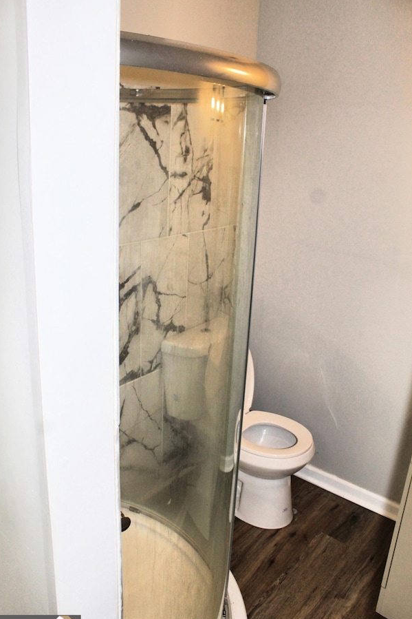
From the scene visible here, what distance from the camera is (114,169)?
64cm

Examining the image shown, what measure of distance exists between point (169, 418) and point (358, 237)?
5.08 ft

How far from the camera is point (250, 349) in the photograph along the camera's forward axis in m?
2.80

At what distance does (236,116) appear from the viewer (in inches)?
40.5

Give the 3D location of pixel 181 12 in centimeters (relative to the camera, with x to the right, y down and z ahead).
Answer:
(-9, -112, 201)

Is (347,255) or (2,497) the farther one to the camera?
(347,255)

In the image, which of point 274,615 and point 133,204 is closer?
point 133,204

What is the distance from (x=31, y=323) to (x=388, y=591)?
1.83m

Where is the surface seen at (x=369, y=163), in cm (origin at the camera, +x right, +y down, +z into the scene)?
(69, -62, 226)

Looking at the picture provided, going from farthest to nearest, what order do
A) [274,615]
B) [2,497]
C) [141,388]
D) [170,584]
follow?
[274,615], [170,584], [141,388], [2,497]

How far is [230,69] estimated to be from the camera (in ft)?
3.07

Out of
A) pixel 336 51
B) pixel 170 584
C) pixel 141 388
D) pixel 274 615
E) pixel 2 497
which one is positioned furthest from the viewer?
pixel 336 51

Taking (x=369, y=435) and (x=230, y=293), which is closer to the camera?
(x=230, y=293)

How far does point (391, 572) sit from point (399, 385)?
78cm

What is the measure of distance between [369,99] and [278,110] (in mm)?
442

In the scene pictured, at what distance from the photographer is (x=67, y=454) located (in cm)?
69

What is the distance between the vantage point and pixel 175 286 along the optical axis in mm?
1019

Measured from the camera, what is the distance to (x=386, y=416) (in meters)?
2.41

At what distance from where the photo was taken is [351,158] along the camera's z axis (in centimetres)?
231

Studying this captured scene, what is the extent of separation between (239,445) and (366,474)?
53.4 inches

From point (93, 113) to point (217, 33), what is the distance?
186 centimetres

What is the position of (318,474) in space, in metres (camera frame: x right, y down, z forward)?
(0.57, 0.84, 2.68)

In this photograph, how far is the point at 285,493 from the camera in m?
2.38
